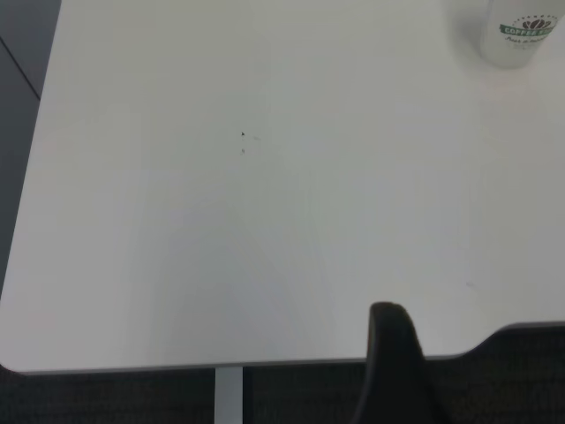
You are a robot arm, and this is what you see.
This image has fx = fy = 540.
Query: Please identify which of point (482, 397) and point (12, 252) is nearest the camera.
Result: Point (12, 252)
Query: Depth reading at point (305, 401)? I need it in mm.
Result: 1299 mm
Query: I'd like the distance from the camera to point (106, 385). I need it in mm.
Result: 1344 mm
